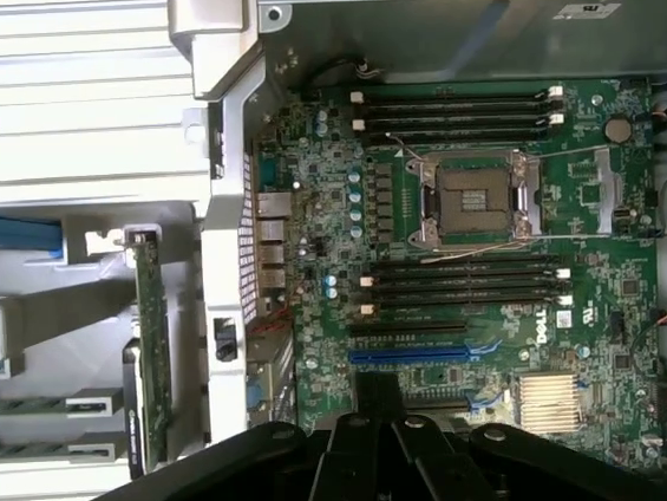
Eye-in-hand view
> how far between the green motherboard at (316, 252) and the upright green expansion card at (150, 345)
about 134 millimeters
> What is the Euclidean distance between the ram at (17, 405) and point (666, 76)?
about 567 millimeters
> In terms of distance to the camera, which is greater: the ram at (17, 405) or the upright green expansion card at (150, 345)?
the ram
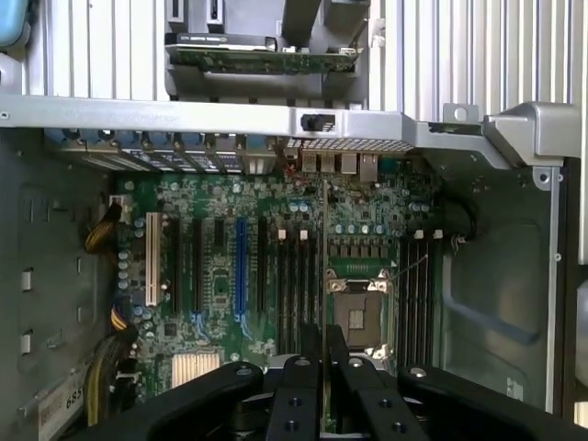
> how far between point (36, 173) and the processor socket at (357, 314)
about 294 millimeters
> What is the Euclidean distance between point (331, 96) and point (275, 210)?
about 134 millimeters
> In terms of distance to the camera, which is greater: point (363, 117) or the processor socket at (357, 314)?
the processor socket at (357, 314)
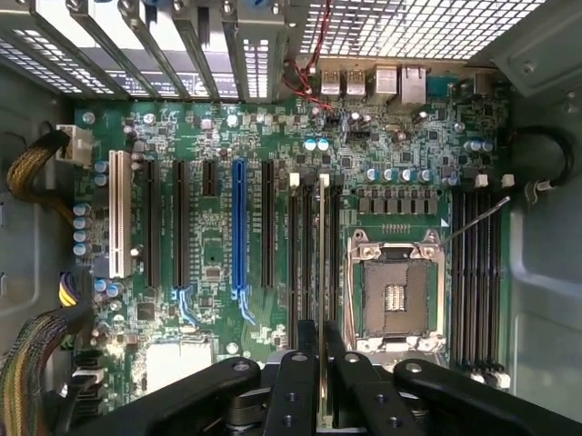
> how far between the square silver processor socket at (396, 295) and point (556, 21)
about 186 millimeters
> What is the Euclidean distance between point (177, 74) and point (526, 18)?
about 189 millimeters
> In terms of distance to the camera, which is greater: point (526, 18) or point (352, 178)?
point (352, 178)
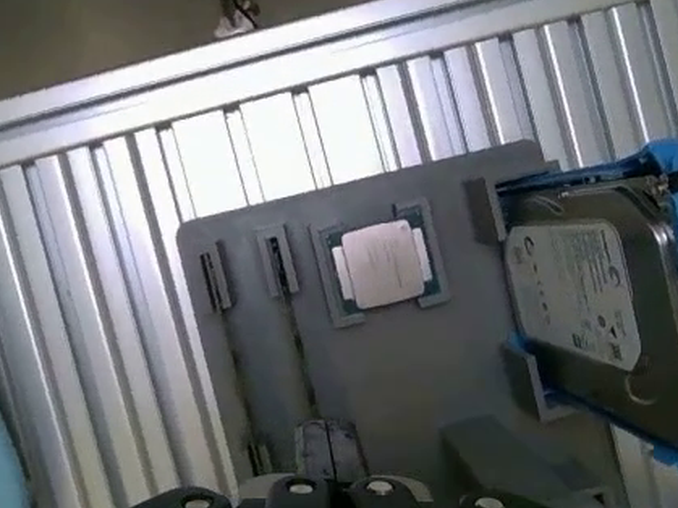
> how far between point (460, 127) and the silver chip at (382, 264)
about 93 millimeters
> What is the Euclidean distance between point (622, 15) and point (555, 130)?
about 75 millimeters
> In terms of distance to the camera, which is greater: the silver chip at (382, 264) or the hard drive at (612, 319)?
the silver chip
